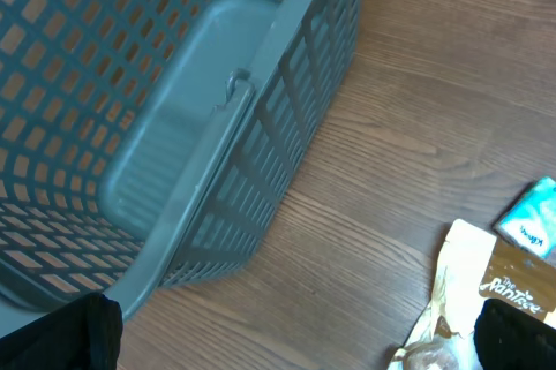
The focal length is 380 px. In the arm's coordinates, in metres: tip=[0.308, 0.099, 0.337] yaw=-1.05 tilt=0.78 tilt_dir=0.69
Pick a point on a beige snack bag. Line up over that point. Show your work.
Beige snack bag: pixel (463, 265)
Where the gripper would land: (343, 305)
Offset right in the image ≈ 0.120 m
Offset up in the image ≈ 0.038 m
Image right, in the arm's axes = (cos(yaw), sin(yaw)) = (cos(-1.05), sin(-1.05)) = (0.498, -0.867)
Image up, in the arm's axes = (-sin(yaw), cos(yaw)) = (0.867, 0.498)
Move = offset right × image right + offset up × image up = 0.120 × (0.498, -0.867) + 0.038 × (0.867, 0.498) = (0.093, -0.085) m
Target = tip + move = (0.308, 0.099) + (0.093, -0.085) = (0.401, 0.014) m
Distance to move = √(0.093² + (-0.085)²) = 0.126 m
Lined up already (within 0.02 m)? 0.126 ≥ 0.02, so no
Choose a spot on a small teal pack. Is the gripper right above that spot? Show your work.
Small teal pack: pixel (543, 216)
Where the gripper would land: (343, 305)
Offset right in the image ≈ 0.206 m
Offset up in the image ≈ 0.086 m
Image right, in the arm's axes = (cos(yaw), sin(yaw)) = (cos(-1.05), sin(-1.05)) = (0.498, -0.867)
Image up, in the arm's axes = (-sin(yaw), cos(yaw)) = (0.867, 0.498)
Move = offset right × image right + offset up × image up = 0.206 × (0.498, -0.867) + 0.086 × (0.867, 0.498) = (0.177, -0.136) m
Target = tip + move = (0.308, 0.099) + (0.177, -0.136) = (0.485, -0.037) m
Distance to move = √(0.177² + (-0.136)²) = 0.223 m
Lined up (within 0.02 m)? 0.223 ≥ 0.02, so no
